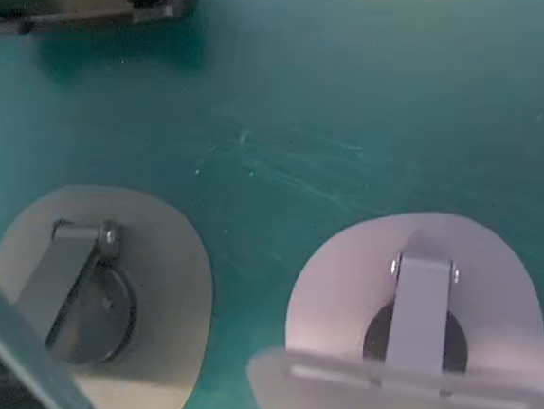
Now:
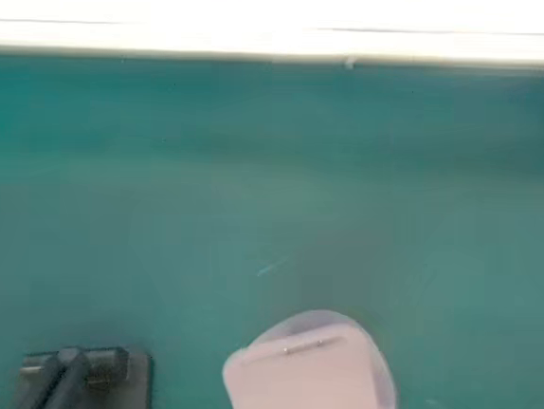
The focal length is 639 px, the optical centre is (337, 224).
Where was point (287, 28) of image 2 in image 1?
out of view
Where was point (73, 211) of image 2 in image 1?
out of view
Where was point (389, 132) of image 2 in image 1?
out of view
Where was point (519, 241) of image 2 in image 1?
out of view
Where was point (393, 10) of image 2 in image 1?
out of view
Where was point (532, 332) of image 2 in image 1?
out of view
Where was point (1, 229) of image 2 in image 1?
out of view
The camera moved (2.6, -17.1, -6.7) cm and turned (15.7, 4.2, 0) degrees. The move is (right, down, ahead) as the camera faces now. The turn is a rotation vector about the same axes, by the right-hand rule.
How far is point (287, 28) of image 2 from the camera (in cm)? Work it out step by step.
Same point in image 1: out of view, so can't triangulate
Depth by eye ≈ 34.5 cm
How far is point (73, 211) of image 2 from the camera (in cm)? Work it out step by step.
Same point in image 1: out of view, so can't triangulate
Depth by eye ≈ 38.7 cm
